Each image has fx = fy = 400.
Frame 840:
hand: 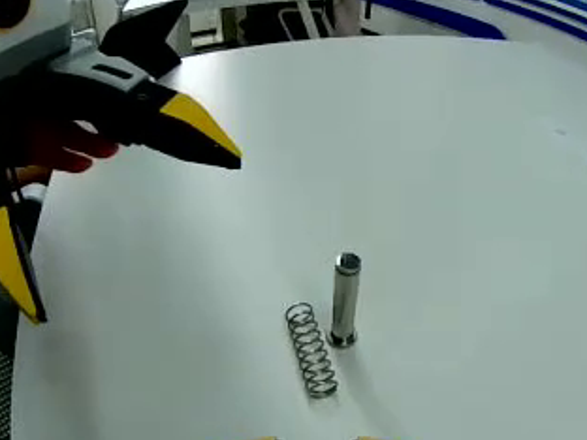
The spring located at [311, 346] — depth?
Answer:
0.20 metres.
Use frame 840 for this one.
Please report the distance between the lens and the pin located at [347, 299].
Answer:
0.18 metres.
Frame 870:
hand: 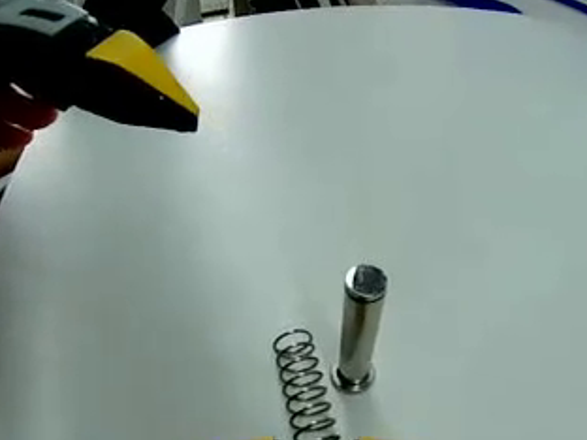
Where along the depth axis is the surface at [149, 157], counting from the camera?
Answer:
0.27 metres.
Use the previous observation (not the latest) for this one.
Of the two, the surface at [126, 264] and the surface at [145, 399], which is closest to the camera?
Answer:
The surface at [145, 399].
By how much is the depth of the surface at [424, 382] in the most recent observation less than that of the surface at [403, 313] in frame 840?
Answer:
0.08 metres.
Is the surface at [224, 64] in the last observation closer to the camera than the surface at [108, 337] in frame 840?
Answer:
No.
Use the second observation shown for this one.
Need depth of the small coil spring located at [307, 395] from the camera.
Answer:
0.13 metres.
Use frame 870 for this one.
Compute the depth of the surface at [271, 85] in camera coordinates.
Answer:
0.35 metres.
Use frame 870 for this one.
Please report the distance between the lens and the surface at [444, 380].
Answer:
0.13 metres.
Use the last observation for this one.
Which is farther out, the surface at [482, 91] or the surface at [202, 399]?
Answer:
The surface at [482, 91].
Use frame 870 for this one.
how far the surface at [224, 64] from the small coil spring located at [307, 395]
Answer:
0.37 metres.
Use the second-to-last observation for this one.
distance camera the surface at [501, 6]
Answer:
2.22 metres.
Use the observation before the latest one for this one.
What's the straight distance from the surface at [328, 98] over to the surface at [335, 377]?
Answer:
0.36 metres.
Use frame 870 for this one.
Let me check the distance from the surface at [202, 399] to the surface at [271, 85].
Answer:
0.29 metres.
